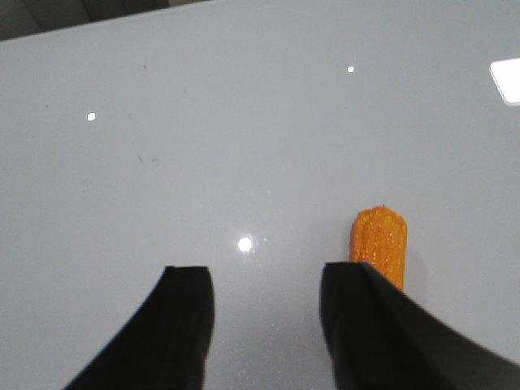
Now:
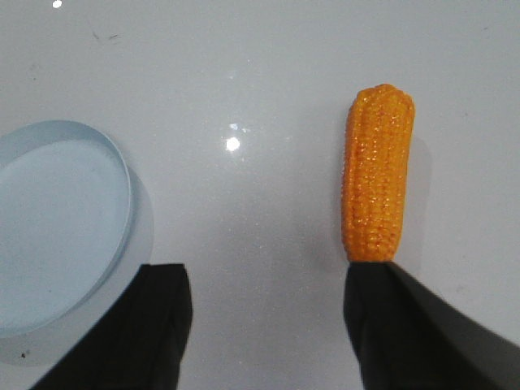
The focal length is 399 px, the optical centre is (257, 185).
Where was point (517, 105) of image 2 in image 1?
[494, 226]
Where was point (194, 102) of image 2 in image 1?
[219, 215]
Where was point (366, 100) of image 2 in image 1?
[365, 219]
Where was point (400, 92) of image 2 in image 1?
[394, 213]
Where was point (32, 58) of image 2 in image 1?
[85, 174]
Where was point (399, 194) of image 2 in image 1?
hidden
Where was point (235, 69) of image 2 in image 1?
[255, 188]
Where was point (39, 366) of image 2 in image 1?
out of view
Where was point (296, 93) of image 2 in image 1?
[307, 209]
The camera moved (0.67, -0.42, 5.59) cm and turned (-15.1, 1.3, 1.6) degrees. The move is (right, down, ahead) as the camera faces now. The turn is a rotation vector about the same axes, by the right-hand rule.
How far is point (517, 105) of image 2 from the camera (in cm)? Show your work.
In image 1: (494, 226)
Lens distortion: small
Corrected for the turn = (494, 226) rotated by (15.1, -1.3, -1.6) degrees = (484, 114)
Parallax in x = 484 - 517 = -33 px
Pixels from centre = 484 - 257 = 227 px
Depth = (focal length × move right - pixels from centre × move ahead) / parallax = (399 × 0.67 - 227 × 5.59) / (-33) = (267.33 - 1268.93) / (-33) = -1001.6 / (-33) = 30.4 cm
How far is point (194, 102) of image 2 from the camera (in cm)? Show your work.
In image 1: (219, 215)
Lens distortion: small
Corrected for the turn = (219, 215) rotated by (15.1, -1.3, -1.6) degrees = (209, 110)
Parallax in x = 209 - 194 = 15 px
Pixels from centre = 209 - 257 = -48 px
Depth = (focal length × move right - pixels from centre × move ahead) / parallax = (399 × 0.67 - (-48) × 5.59) / 15 = (267.33 - (-268.32)) / 15 = 535.65 / 15 = 35.7 cm
